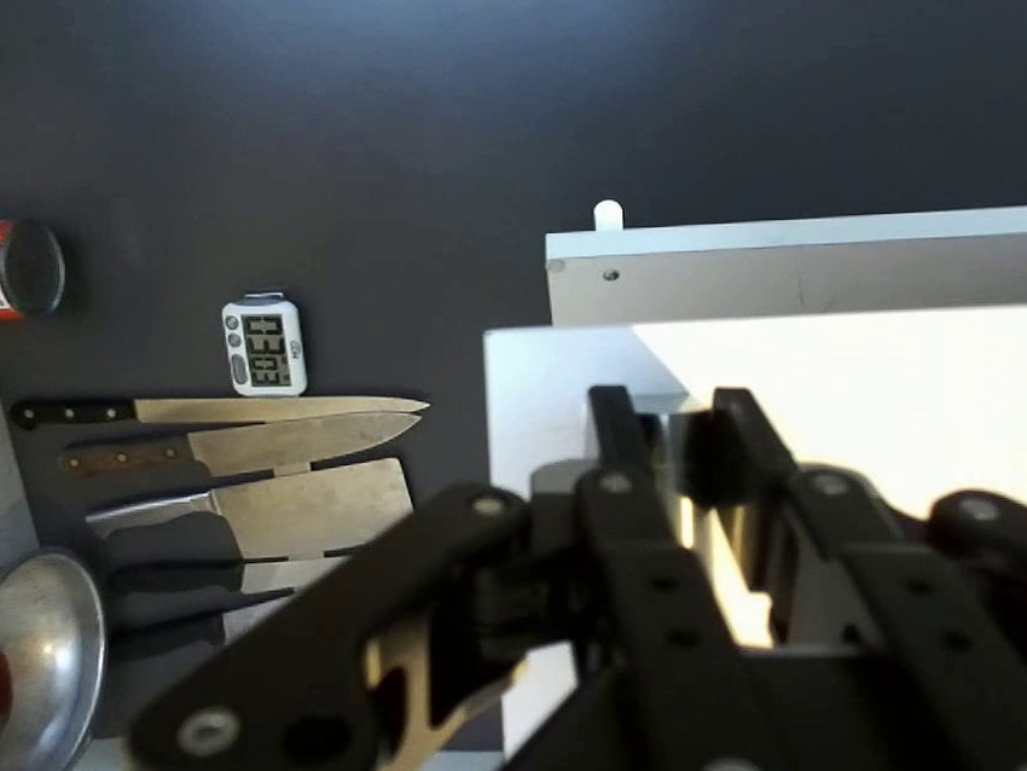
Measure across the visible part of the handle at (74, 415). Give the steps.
Actual size ≈ 11.4 cm
Edges: (10, 415), (135, 415)
Size in the image = 135 − 10 = 125 px
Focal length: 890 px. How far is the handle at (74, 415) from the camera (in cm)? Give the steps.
Distance = focal length × actual size / size in the image = 890 × 11.4 / 125 = 81.2 cm
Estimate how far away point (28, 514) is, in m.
0.814
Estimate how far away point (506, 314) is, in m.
0.722
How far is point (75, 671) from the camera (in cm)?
77.8
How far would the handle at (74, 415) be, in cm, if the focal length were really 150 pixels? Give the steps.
Distance = focal length × actual size / size in the image = 150 × 11.4 / 125 = 13.7 cm
